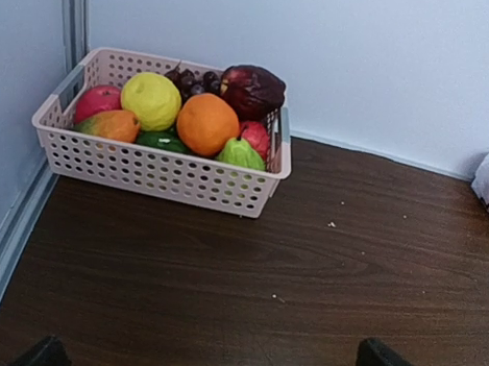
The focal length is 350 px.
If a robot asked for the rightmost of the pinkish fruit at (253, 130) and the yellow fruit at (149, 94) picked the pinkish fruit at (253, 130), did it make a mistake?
no
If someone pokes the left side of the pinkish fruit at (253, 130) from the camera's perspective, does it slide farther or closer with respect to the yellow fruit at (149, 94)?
farther
